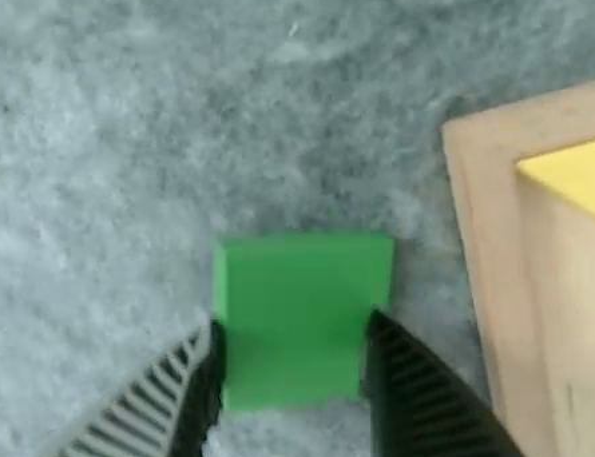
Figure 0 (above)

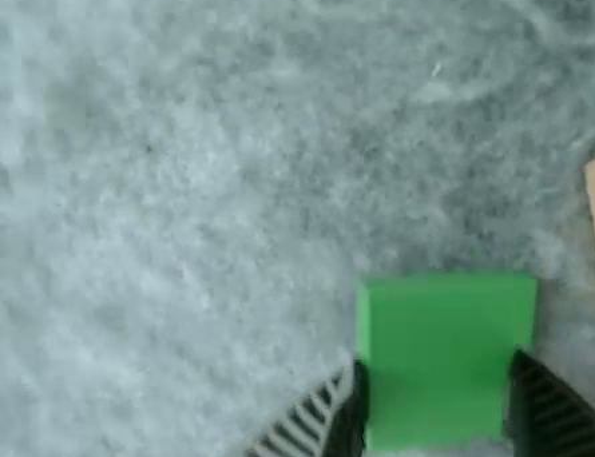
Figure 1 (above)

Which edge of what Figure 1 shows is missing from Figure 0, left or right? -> Left
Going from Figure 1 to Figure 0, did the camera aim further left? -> No
